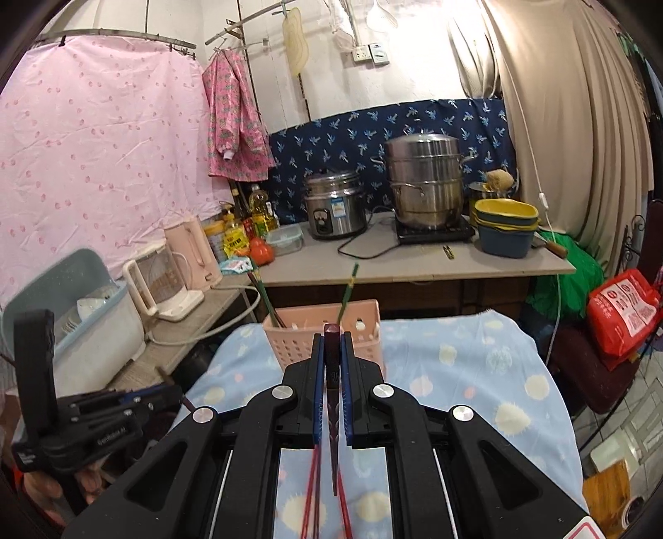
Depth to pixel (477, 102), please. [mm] 810
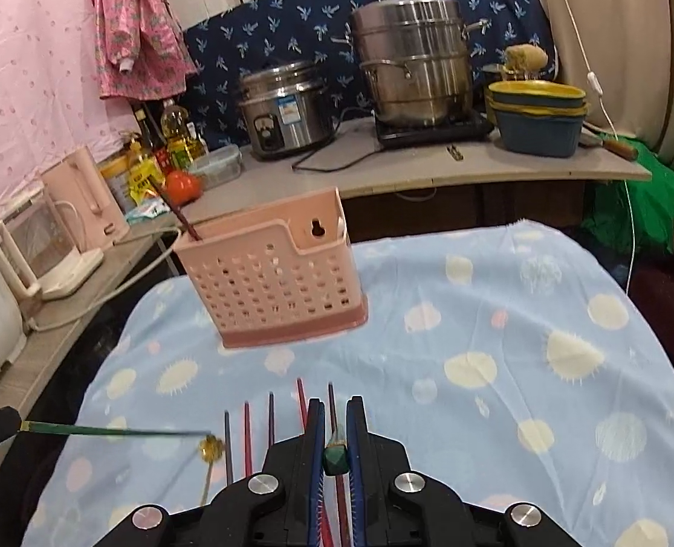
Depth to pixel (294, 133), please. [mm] 966
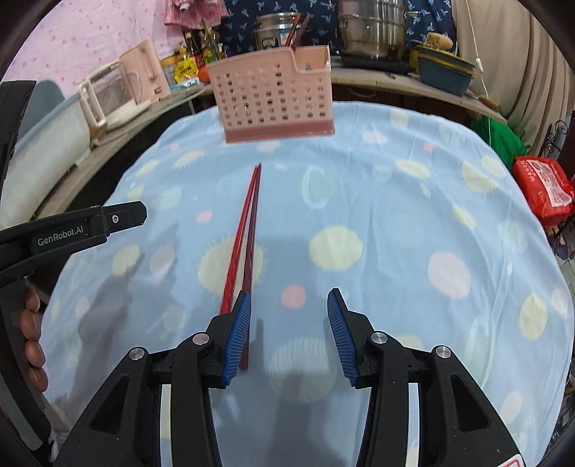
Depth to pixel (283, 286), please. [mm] 176
